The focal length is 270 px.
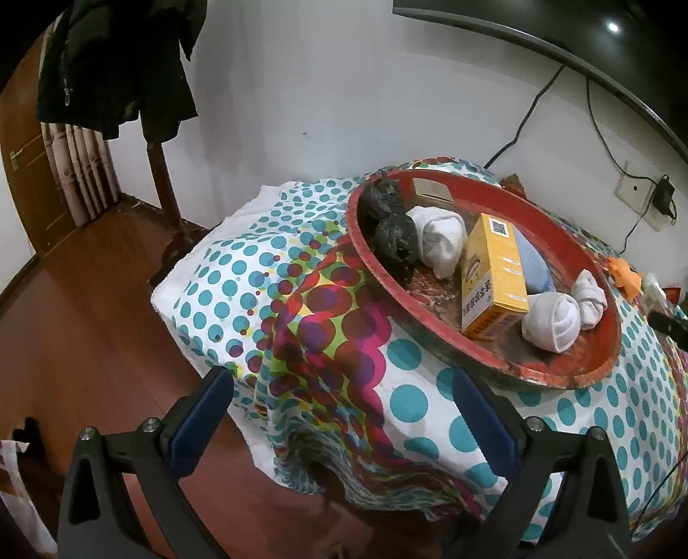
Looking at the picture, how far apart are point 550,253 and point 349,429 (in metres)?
0.343

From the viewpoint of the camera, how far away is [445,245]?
0.645ft

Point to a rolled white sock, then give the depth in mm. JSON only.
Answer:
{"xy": [553, 323], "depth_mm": 151}

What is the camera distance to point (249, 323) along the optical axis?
0.347m

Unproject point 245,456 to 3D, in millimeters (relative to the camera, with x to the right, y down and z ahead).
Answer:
(-279, 472, 615)

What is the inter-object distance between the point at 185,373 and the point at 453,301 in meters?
0.882

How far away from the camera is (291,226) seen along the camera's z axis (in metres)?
0.527

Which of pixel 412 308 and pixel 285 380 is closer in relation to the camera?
pixel 412 308

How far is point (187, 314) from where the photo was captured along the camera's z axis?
13.48 inches

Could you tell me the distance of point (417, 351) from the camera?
0.570 feet

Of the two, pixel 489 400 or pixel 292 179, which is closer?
pixel 489 400

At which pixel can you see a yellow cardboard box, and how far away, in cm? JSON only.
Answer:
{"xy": [492, 280], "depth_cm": 15.0}

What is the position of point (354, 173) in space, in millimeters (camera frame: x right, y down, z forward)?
(30, -289, 607)

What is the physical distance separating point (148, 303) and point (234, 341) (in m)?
0.945

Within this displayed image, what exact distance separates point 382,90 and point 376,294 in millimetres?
487

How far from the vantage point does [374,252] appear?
197 mm

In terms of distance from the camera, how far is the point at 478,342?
0.180 metres

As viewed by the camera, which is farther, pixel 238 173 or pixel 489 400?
pixel 238 173

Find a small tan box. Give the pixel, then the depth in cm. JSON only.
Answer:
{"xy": [432, 188], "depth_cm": 26.2}

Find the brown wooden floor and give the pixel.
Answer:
(86, 301)

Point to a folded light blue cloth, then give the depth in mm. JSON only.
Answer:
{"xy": [533, 267], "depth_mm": 213}

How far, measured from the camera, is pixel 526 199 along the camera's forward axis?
0.418m
